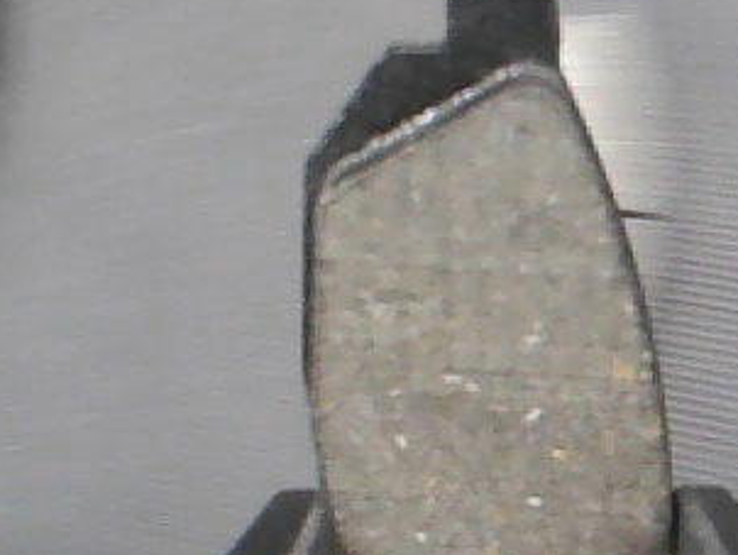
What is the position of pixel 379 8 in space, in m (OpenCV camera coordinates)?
(0.003, -0.070, 0.318)

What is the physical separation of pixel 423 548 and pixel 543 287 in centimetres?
2.8

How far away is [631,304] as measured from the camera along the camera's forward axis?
0.109m

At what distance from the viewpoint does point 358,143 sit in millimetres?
109

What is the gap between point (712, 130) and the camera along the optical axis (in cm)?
28.5

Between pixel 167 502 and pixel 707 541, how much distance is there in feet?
0.705

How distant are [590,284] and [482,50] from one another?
24 mm

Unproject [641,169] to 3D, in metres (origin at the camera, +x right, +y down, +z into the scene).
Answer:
(0.064, -0.026, 0.283)

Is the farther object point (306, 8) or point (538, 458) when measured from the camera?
point (306, 8)

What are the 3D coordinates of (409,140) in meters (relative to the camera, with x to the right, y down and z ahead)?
(0.004, -0.012, 0.107)

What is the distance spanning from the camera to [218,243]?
0.315 meters

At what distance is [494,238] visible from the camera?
4.24 inches

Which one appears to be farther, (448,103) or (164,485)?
(164,485)

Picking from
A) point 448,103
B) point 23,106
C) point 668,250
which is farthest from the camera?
point 23,106

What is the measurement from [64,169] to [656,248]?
0.157 m

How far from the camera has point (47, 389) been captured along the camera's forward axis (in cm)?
31.9

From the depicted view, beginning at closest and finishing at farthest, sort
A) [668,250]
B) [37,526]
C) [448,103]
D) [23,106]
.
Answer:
[448,103] → [668,250] → [37,526] → [23,106]

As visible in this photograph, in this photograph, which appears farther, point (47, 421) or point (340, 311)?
point (47, 421)

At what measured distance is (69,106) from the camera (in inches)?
13.26

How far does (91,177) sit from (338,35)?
0.245ft

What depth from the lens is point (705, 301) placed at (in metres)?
0.276

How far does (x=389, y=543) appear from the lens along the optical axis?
0.380 feet

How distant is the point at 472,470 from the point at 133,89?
241 millimetres
